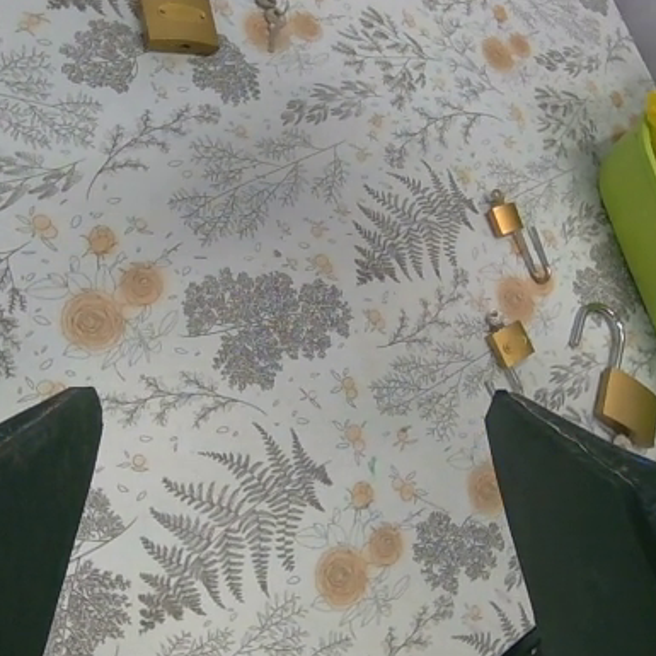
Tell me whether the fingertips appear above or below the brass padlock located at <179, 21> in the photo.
below
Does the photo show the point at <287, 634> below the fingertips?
yes
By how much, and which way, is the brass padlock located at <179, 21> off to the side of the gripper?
left: 3.6in
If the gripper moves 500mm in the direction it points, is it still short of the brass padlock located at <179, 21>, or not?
no
